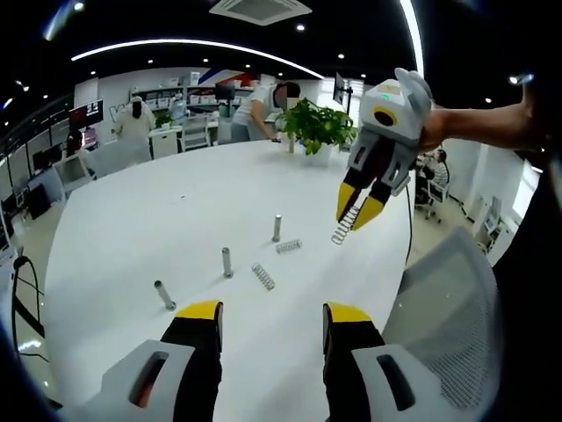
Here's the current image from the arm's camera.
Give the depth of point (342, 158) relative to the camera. ~115.8 cm
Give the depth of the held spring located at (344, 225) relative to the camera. ~22.2 cm
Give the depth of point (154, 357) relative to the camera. ~4.2 cm
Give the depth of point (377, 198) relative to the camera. ~19.2 cm
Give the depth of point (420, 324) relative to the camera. ~21.6 cm
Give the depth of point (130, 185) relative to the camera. ~56.8 cm
